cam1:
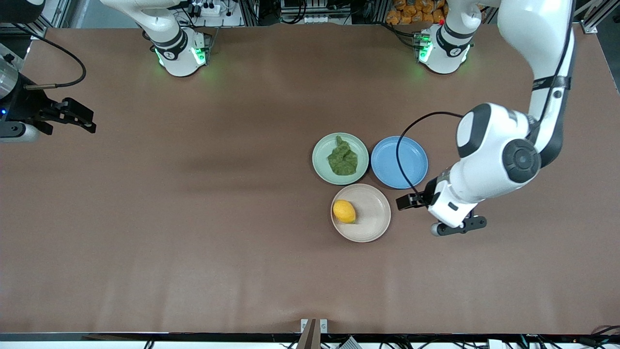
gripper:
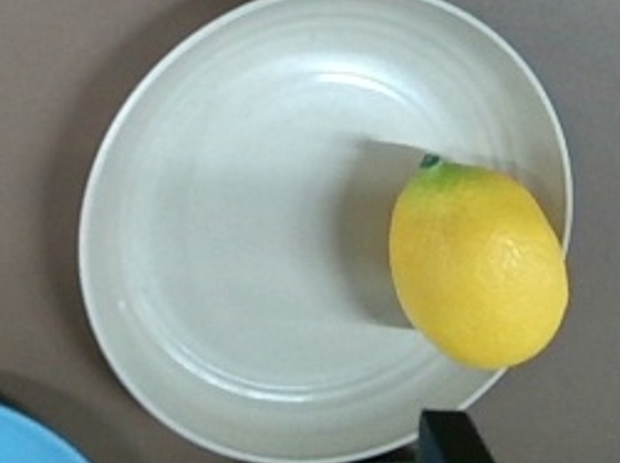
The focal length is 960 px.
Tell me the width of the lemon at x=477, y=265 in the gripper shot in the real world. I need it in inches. The lemon at x=477, y=265 in the gripper shot: about 2.6 inches.
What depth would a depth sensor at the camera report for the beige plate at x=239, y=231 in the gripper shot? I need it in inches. Roughly 15.0 inches from the viewpoint.
